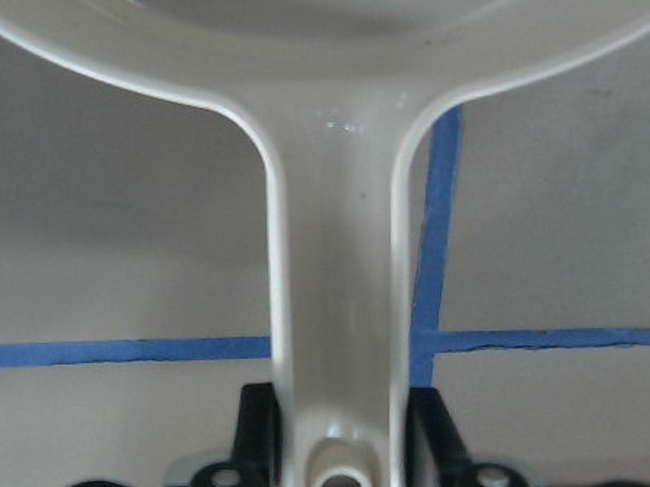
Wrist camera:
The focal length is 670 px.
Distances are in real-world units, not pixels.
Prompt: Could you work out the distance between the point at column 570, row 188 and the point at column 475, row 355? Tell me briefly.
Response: It comes to 2.7 inches.

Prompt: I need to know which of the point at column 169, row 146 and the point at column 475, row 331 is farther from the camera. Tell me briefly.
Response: The farther one is the point at column 475, row 331.

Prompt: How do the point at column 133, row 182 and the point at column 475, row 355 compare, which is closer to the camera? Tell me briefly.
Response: The point at column 133, row 182, I think.

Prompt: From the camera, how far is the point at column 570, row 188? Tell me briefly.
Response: Looks like 9.5 inches.

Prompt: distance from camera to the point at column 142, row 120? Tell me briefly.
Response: It's about 8.5 inches away.

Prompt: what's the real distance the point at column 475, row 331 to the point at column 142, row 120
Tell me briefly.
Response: ~5.6 inches

